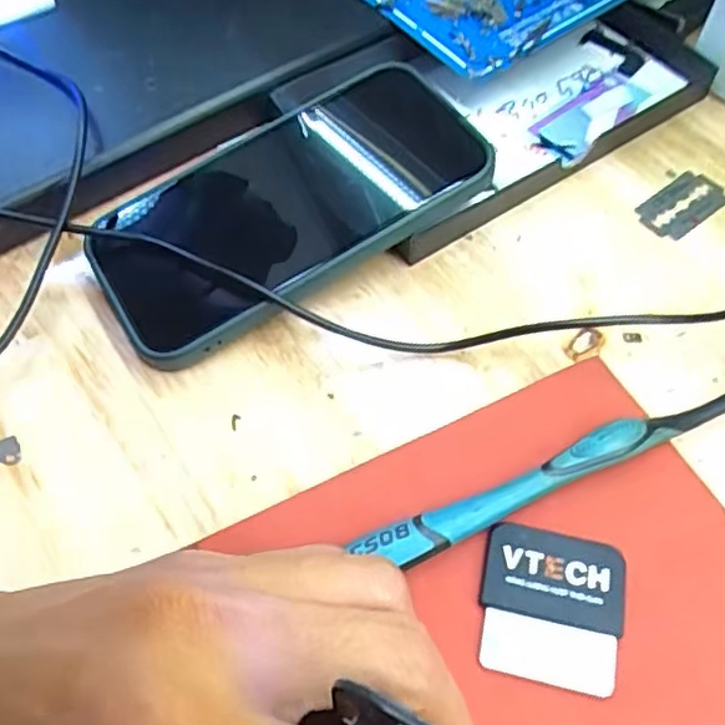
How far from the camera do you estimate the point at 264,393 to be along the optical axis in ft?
0.852

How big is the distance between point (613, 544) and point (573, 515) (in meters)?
0.014

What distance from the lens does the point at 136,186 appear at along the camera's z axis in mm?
307

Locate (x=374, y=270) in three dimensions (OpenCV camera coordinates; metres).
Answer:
(0.005, -0.035, 0.283)

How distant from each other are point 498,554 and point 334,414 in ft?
0.242

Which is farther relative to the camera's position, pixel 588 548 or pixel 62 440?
pixel 62 440

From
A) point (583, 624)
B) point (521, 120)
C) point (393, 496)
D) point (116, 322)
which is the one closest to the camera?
point (583, 624)

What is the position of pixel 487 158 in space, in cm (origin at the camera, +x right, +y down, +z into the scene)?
(4.6, -7.4, 27.0)

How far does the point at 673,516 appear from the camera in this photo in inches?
8.94

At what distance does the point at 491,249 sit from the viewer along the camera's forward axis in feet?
0.969

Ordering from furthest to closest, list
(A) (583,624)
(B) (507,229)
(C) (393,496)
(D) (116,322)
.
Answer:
(B) (507,229), (D) (116,322), (C) (393,496), (A) (583,624)

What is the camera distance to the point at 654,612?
0.694ft

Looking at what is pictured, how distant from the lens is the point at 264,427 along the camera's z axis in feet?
0.833

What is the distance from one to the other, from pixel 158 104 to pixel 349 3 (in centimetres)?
11.6

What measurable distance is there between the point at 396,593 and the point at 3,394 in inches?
6.37

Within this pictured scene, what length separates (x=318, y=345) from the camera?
0.272 meters

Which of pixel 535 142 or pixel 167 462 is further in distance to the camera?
pixel 535 142

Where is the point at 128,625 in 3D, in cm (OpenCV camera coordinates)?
(-4.6, 5.1, 14.5)

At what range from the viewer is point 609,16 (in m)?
0.350

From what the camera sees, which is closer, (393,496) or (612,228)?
(393,496)

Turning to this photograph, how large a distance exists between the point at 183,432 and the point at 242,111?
14.4 cm

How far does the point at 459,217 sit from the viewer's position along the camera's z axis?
11.16 inches
